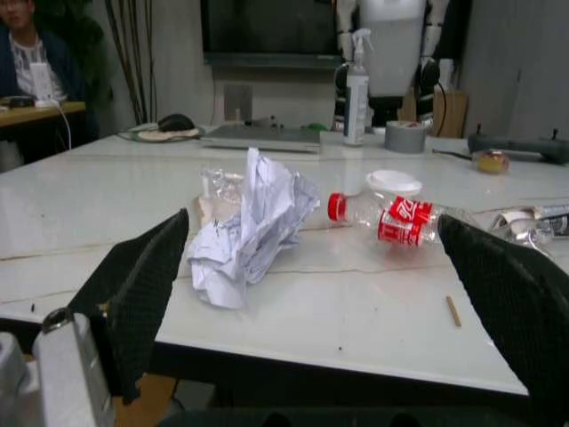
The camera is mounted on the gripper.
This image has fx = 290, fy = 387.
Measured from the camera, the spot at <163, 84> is 2635 millimetres away.
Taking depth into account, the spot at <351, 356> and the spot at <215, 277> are 140 millimetres apart.
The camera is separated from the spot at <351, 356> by 245 millimetres.
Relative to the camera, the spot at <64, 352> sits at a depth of 63 millimetres.
